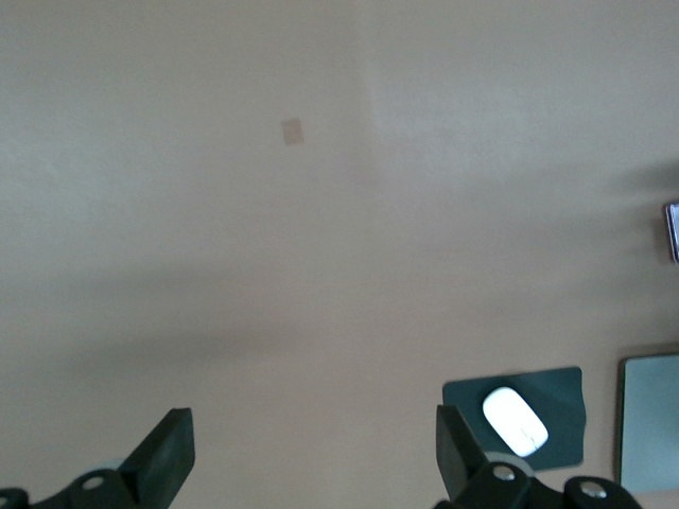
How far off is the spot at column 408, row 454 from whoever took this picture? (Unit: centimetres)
Around 59.1 centimetres.
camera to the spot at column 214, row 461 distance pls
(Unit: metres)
That's 0.571 metres.
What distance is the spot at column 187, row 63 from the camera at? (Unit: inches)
I'd say 19.3 inches.
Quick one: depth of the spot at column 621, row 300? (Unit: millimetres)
577 millimetres from the camera.
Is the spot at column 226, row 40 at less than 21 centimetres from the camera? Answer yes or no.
No.
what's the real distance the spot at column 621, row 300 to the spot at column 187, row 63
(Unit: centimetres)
65.7 centimetres or so.
